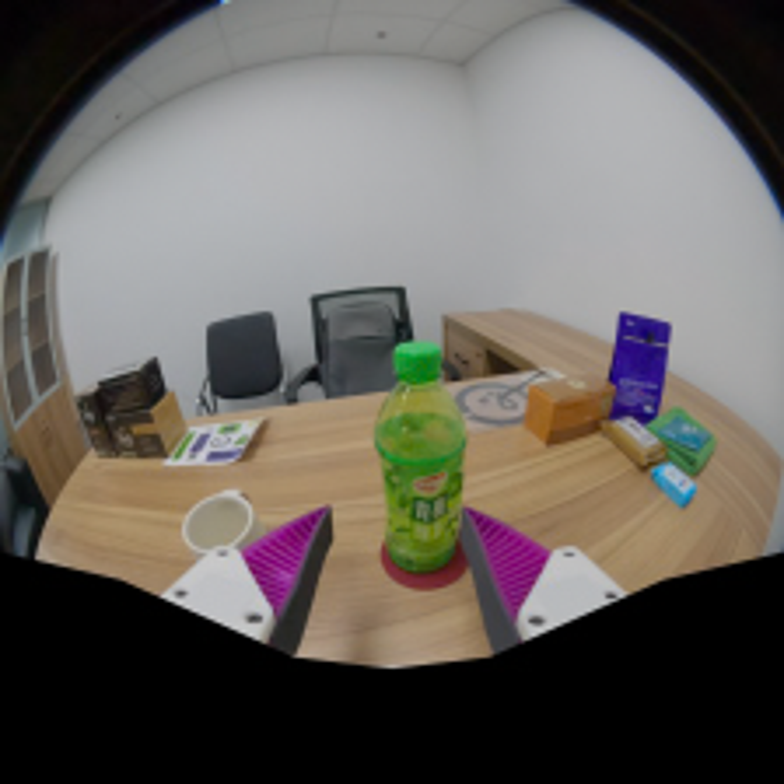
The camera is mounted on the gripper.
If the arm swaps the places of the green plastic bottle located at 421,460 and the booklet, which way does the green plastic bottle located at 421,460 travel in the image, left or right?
left
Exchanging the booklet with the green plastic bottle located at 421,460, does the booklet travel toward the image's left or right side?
right
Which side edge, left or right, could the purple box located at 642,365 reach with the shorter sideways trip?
right
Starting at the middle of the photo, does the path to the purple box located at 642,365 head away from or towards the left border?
away from
